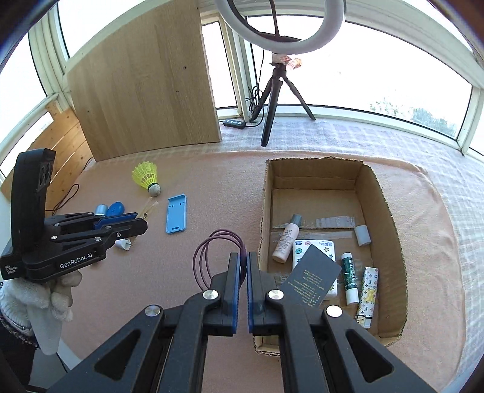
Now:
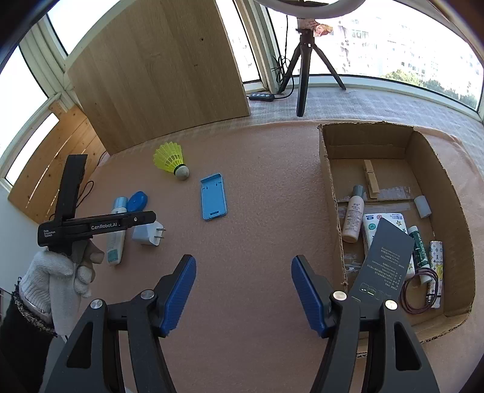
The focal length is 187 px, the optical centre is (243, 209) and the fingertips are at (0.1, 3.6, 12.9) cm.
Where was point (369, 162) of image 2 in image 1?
[316, 192]
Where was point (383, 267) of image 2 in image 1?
[303, 286]
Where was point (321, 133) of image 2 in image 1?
[267, 167]
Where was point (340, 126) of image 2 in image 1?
[287, 161]
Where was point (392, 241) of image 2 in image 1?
[316, 265]
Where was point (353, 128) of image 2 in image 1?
[299, 163]
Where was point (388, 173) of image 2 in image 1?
[332, 203]
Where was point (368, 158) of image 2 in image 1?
[315, 189]
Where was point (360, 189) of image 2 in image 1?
[298, 217]
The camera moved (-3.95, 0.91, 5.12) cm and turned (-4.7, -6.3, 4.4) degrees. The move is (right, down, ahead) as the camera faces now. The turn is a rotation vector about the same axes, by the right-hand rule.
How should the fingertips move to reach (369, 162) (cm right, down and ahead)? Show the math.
In image 1: (316, 192)
Lens distortion: too large to triangulate
Depth by eye ≈ 21.4 cm
Right of the camera ≈ 17.9 cm
Down from the camera ≈ -6.7 cm
Offset = (right, down, depth) - fingertips = (17.9, -6.7, 21.4) - (0.1, 3.6, 12.9) = (17.8, -10.3, 8.5) cm
Between the fingers? no
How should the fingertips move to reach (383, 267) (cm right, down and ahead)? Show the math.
In image 1: (303, 286)
Lens distortion: too large to triangulate
Depth by eye ≈ 13.2 cm
Right of the camera ≈ 13.1 cm
Down from the camera ≈ 5.4 cm
Offset = (right, down, depth) - fingertips = (13.1, 5.4, 13.2) - (0.1, 3.6, 12.9) = (13.0, 1.8, 0.3) cm
Between the fingers? no
